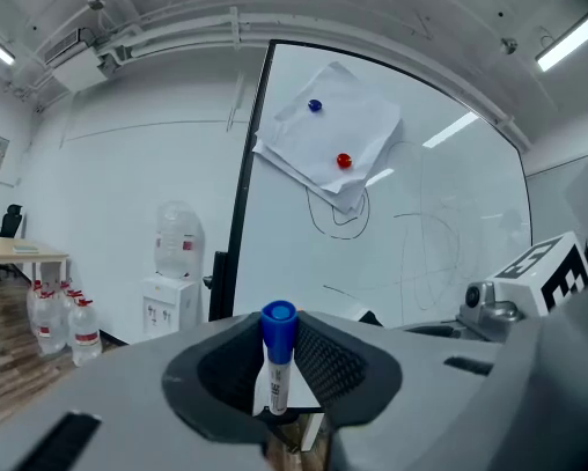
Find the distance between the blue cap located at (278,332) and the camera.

Looks like 9.9 cm.

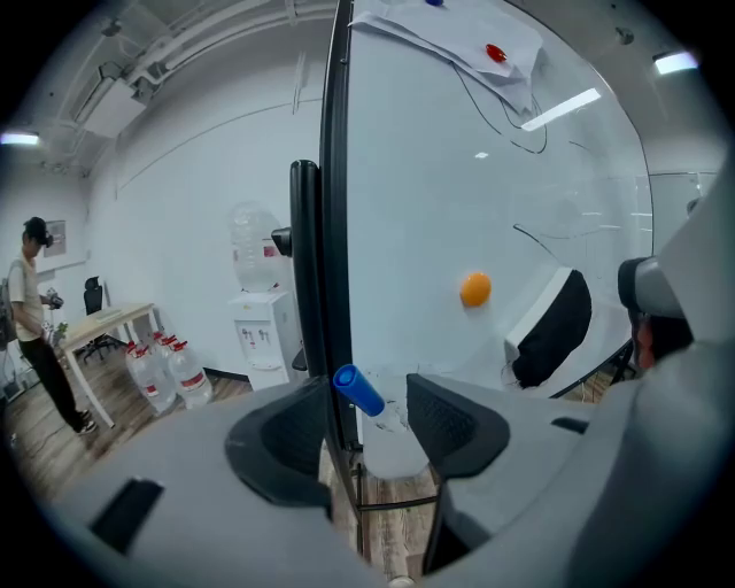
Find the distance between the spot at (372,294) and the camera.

Looks like 13.9 cm.

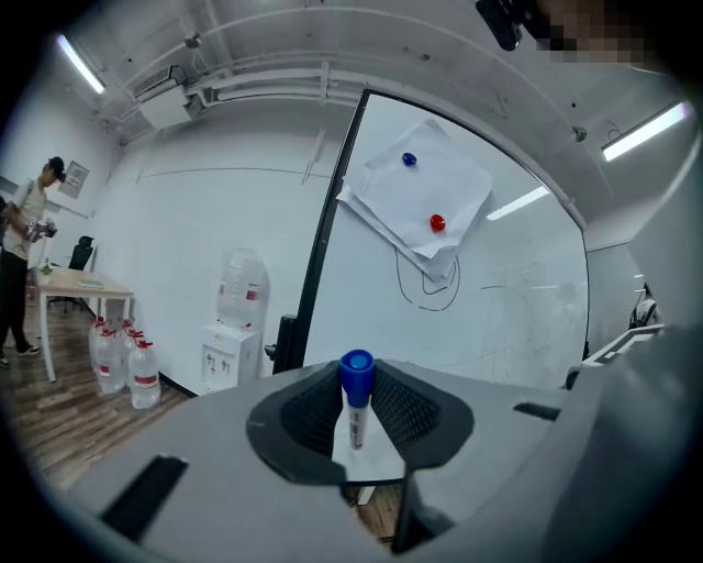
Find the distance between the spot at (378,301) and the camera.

Looks like 23.8 cm.

